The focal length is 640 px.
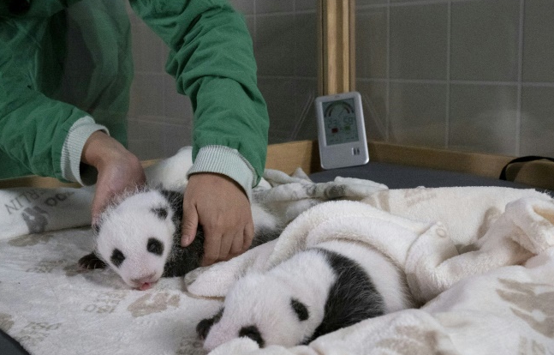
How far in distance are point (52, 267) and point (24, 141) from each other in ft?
0.78

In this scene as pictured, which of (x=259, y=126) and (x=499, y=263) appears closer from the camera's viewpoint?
(x=499, y=263)

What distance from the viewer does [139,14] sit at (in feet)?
4.07

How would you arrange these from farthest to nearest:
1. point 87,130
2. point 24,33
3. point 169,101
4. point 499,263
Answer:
point 169,101 > point 24,33 > point 87,130 > point 499,263

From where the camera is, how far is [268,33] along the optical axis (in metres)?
1.83

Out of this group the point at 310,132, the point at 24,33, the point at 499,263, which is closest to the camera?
the point at 499,263

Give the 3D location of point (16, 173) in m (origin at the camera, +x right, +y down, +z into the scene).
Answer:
(-0.55, -0.01, 1.37)

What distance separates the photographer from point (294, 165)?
170cm

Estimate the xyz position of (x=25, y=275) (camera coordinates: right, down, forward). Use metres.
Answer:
(-0.35, 0.14, 0.90)

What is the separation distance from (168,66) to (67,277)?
1.56 ft

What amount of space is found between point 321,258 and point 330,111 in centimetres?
103

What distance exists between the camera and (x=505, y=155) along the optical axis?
143 cm

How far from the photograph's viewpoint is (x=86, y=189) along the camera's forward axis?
1.22m

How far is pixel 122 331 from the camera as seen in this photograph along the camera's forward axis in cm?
70

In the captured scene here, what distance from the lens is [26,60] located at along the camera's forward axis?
132cm

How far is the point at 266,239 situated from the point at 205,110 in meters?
0.23

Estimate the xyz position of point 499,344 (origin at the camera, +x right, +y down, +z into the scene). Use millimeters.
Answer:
(181, 136, 516)

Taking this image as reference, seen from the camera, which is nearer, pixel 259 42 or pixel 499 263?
pixel 499 263

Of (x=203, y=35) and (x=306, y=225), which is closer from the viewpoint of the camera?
(x=306, y=225)

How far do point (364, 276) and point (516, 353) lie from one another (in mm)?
207

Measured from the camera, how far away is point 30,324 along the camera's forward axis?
0.72 meters

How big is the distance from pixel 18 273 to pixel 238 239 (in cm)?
31

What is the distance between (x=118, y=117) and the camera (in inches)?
60.3
